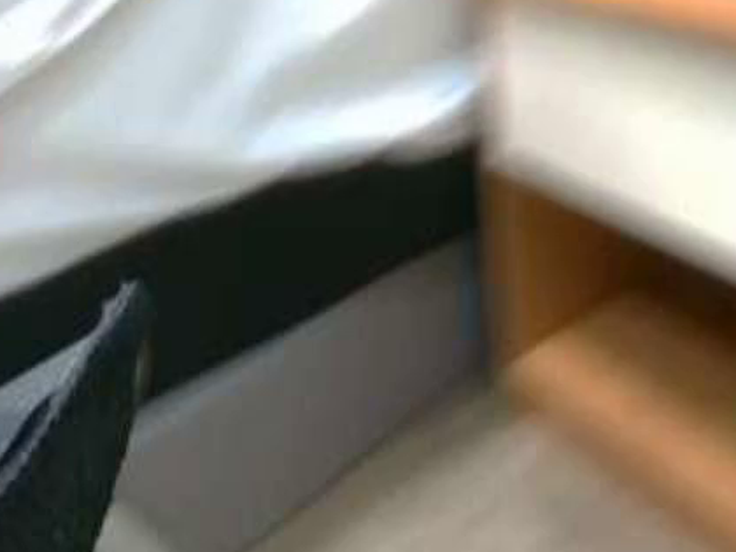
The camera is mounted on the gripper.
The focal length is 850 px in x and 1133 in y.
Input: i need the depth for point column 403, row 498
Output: 997 mm
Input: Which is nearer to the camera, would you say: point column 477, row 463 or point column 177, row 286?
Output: point column 177, row 286
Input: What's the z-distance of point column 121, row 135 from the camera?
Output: 762 mm
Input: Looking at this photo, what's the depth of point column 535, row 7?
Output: 824 mm
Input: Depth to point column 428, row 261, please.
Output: 1052 mm
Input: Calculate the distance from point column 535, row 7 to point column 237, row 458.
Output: 469 mm
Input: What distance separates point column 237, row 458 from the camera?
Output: 939 mm
